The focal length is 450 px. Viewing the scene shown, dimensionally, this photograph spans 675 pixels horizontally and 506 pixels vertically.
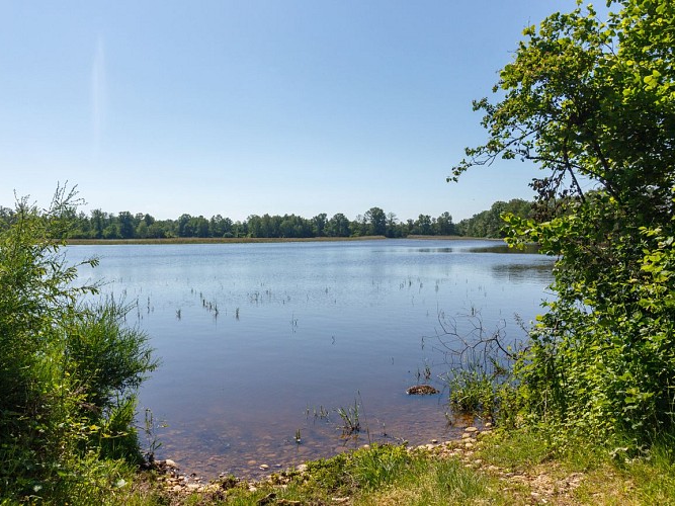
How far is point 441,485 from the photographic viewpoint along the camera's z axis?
6335mm

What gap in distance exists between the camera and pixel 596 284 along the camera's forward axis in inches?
288

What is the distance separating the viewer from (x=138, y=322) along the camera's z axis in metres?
25.6

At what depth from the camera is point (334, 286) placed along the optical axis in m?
39.6

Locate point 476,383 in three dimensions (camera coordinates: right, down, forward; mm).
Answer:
(4137, 3888, 13634)

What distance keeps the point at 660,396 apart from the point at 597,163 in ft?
14.6

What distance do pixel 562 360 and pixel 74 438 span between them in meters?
8.40

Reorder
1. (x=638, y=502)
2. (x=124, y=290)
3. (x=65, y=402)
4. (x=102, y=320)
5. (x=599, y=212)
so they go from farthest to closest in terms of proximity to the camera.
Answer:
(x=124, y=290), (x=102, y=320), (x=599, y=212), (x=65, y=402), (x=638, y=502)

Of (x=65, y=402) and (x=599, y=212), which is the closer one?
(x=65, y=402)

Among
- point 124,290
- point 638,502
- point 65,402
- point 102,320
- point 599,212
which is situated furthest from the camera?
point 124,290

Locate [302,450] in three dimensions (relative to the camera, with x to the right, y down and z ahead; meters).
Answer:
(-0.84, 4.68, 10.71)

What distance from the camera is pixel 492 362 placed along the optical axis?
16225mm

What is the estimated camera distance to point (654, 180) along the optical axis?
7221mm

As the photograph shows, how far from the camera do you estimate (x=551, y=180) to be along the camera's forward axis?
9.07m

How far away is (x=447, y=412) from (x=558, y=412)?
4776 millimetres

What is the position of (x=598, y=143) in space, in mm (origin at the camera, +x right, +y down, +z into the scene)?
(4393, -1849, 7725)

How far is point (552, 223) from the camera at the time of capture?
24.2 feet

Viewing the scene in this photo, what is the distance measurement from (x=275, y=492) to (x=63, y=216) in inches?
221

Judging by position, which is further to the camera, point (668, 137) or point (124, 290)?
point (124, 290)

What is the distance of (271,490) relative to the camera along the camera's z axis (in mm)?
7689

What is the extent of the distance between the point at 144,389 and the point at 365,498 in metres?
11.0

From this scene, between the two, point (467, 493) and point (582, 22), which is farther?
point (582, 22)

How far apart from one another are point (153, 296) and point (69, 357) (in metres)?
26.5
